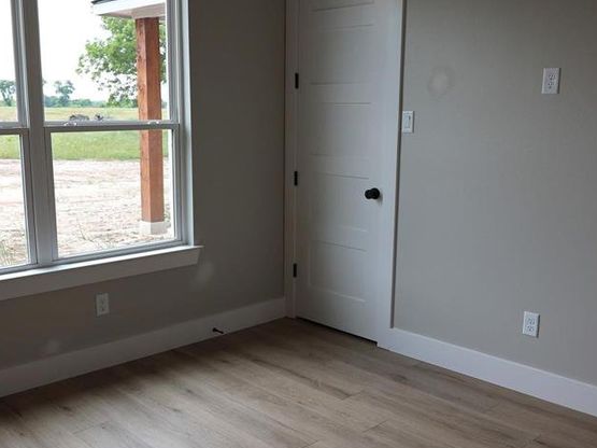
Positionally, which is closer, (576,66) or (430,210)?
(576,66)

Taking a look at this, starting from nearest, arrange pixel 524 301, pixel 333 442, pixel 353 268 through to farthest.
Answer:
pixel 333 442 < pixel 524 301 < pixel 353 268

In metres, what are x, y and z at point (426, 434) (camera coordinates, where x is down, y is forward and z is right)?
(0.91, 2.82, 0.55)

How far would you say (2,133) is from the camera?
297 cm

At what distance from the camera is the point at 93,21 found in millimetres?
3255

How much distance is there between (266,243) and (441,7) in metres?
1.77

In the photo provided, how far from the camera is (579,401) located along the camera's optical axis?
10.1 feet

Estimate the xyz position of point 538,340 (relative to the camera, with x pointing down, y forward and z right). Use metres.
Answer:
(0.57, 3.19, 1.16)

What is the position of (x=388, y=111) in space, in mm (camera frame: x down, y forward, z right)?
(-622, 3633, 497)

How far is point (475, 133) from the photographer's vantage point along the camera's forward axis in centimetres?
330

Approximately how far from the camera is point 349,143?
3.87 m

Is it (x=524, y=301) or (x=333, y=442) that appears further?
(x=524, y=301)

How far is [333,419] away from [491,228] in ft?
4.03

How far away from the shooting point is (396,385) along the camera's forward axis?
3322 millimetres

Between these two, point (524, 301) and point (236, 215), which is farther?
point (236, 215)

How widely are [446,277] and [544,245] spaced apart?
0.56 metres

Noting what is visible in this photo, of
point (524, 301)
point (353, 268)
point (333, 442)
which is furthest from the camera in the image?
point (353, 268)

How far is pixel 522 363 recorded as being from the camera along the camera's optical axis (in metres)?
3.26

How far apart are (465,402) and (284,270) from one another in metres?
1.60

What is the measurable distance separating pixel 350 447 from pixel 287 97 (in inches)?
90.2

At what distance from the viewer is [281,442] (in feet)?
8.94

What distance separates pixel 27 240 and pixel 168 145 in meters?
0.96

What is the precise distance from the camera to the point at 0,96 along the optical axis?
9.73ft
